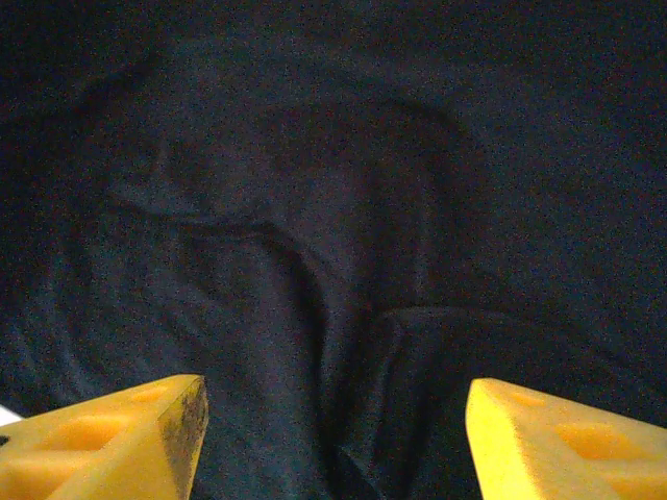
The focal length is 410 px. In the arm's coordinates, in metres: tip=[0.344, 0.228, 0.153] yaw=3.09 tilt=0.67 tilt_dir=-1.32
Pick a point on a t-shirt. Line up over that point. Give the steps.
T-shirt: at (314, 188)
Going straight down, the gripper lands at: (390, 354)
Error right in the picture ≈ -0.043 m
Error up in the picture ≈ 0.093 m
Picture right, in the arm's axes = (cos(yaw), sin(yaw)) = (cos(3.09), sin(3.09)) = (-0.999, 0.052)
Picture up, in the arm's axes = (-sin(yaw), cos(yaw)) = (-0.052, -0.999)
Move = error right × picture right + error up × picture up = -0.043 × (-0.999, 0.052) + 0.093 × (-0.052, -0.999) = (0.038, -0.095) m
Target = tip + move = (0.344, 0.228) + (0.038, -0.095) = (0.382, 0.133) m
Distance to move = √(0.038² + (-0.095)²) = 0.102 m
Already lined up (within 0.02 m)? 0.102 ≥ 0.02, so no
